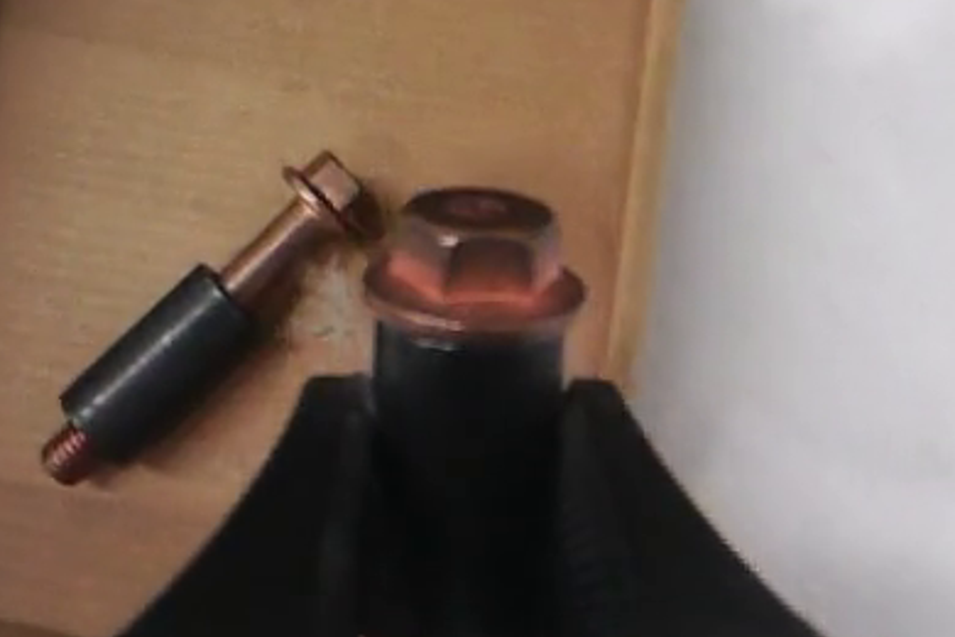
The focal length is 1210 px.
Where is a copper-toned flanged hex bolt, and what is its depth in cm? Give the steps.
Location: (165, 363)
Endpoints: (53, 477), (352, 177)
Size in pixels = √((352 - 53)² + (477 - 177)²) = 424 px
Actual size ≈ 7.4 cm
Distance from the camera = focal length · actual size / size in pixels = 1210 · 7.4 / 424 = 21.1 cm
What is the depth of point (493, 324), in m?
0.104
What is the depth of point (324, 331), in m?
0.227
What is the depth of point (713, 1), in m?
0.240
